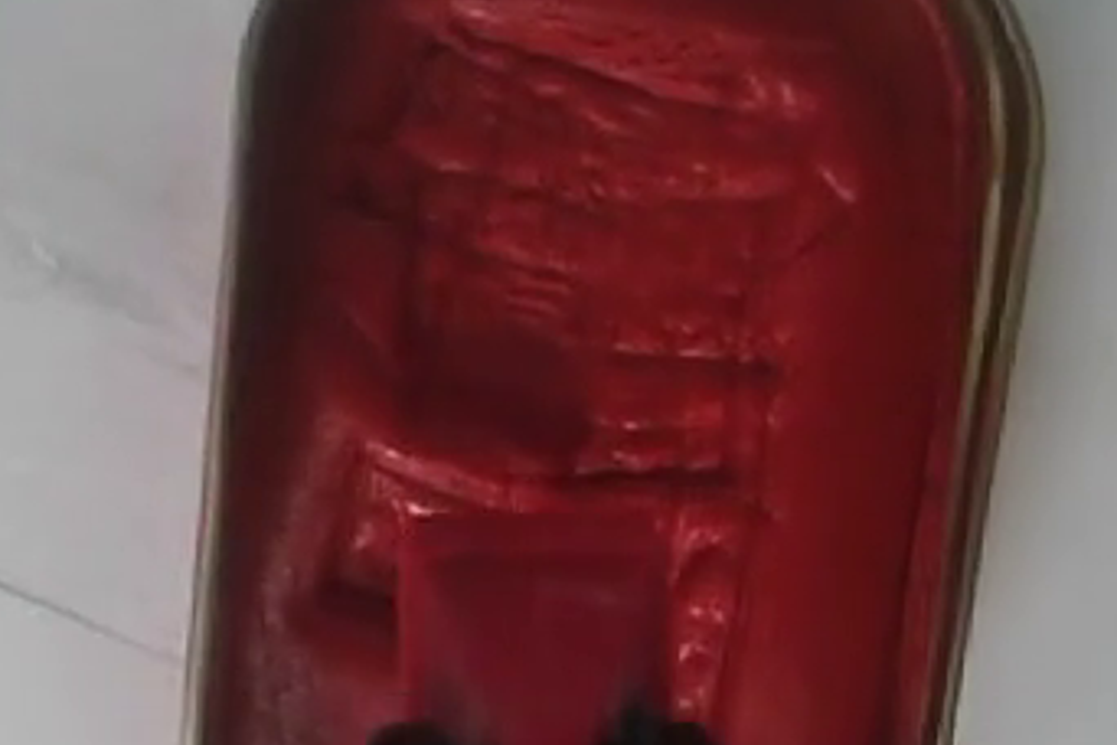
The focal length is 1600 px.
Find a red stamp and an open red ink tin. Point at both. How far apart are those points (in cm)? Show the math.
Red stamp: at (540, 651), depth ≈ 11.6 cm
Open red ink tin: at (818, 96), depth ≈ 17.2 cm
Gap in the image plane ≈ 6.0 cm
Depth gap = 17.2 - 11.6 = 5.6 cm
Distance = sqrt(gap in the image plane^2 + depth gap^2) = sqrt(6.0^2 + 5.6^2) = 8.2 cm
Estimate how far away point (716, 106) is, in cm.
17.2
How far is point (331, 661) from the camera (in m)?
0.179
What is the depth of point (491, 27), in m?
0.168
